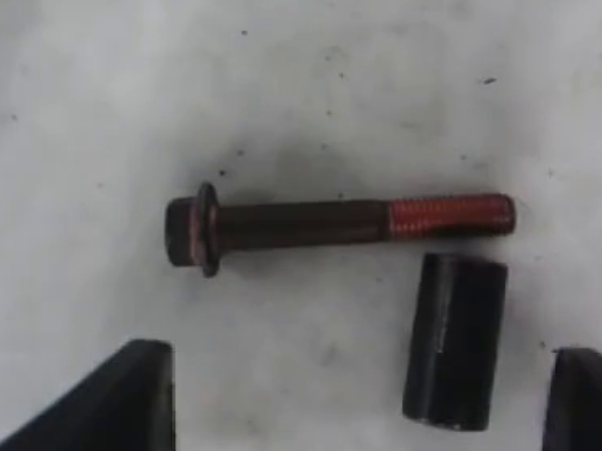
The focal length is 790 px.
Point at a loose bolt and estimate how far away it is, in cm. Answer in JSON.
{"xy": [337, 226], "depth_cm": 17.0}
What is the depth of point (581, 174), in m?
0.179
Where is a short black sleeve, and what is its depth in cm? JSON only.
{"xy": [456, 342], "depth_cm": 16.4}
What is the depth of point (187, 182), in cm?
18.4
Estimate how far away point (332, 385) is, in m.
0.176
